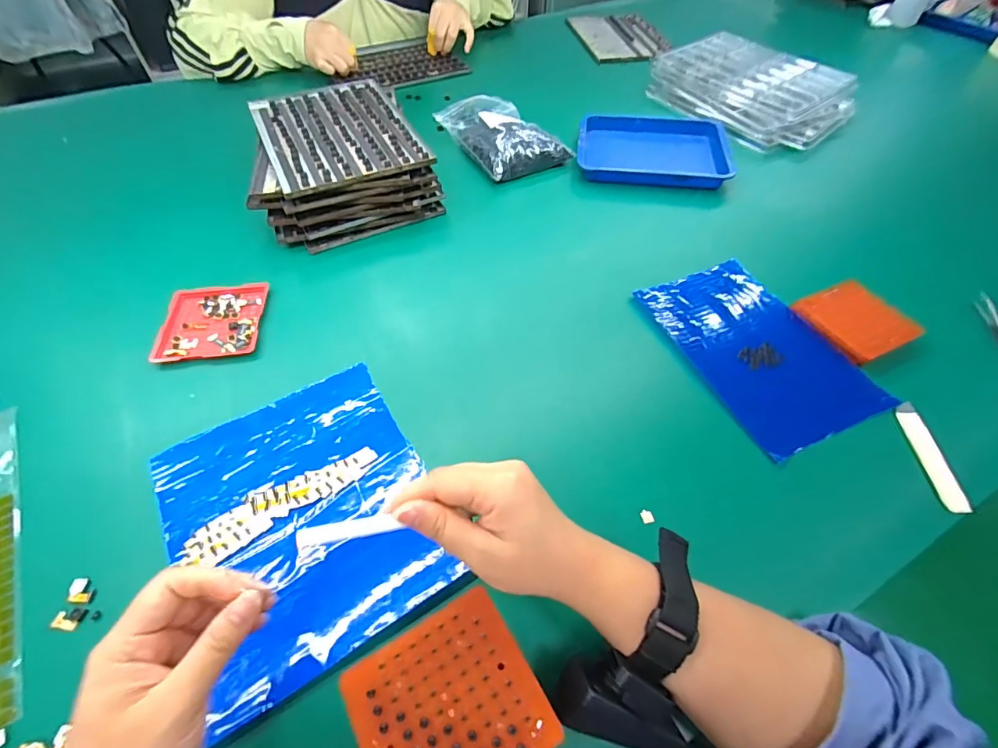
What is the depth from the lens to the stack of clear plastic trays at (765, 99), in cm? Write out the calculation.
Opposite edges: (652, 60), (843, 123)
True size parallel to the image plane ≈ 34.4 cm
Apparent size = √((843 − 652)² + (123 − 60)²) = 201 px
Focal length ≈ 450 px
Depth = focal length × true size ÷ apparent size = 450 × 34.4 ÷ 201 = 77.0 cm
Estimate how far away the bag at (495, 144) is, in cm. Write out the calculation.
Opposite edges: (433, 115), (572, 157)
True size parallel to the image plane ≈ 21.9 cm
Apparent size = √((572 − 433)² + (157 − 115)²) = 145 px
Depth = focal length × true size ÷ apparent size = 450 × 21.9 ÷ 145 = 68.0 cm
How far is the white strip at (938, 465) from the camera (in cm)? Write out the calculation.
Opposite edges: (900, 404), (962, 514)
True size parallel to the image plane ≈ 10.8 cm
Apparent size = √((962 − 900)² + (514 − 404)²) = 126 px
Depth = focal length × true size ÷ apparent size = 450 × 10.8 ÷ 126 = 38.6 cm
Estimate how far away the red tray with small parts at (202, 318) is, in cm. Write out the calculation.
Opposite edges: (149, 361), (269, 285)
True size parallel to the image plane ≈ 14.9 cm
Apparent size = √((269 − 149)² + (361 − 285)²) = 142 px
Depth = focal length × true size ÷ apparent size = 450 × 14.9 ÷ 142 = 47.2 cm
